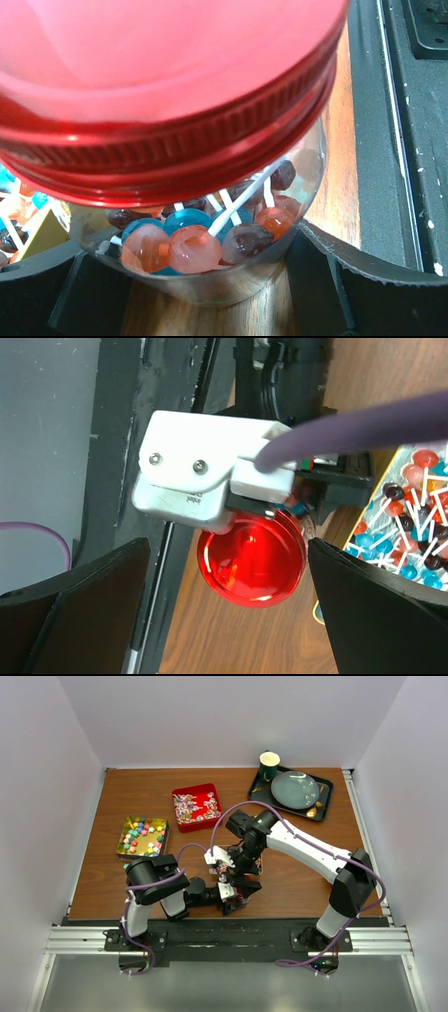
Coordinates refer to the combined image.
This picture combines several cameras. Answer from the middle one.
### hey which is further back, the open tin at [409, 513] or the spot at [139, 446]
the spot at [139, 446]

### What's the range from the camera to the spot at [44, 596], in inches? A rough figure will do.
3 inches

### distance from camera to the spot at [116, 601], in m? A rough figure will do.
0.11 metres

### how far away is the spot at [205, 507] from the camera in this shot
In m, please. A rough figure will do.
0.10 metres

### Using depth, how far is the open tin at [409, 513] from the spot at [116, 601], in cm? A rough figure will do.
24 centimetres

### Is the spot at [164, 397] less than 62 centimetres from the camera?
yes

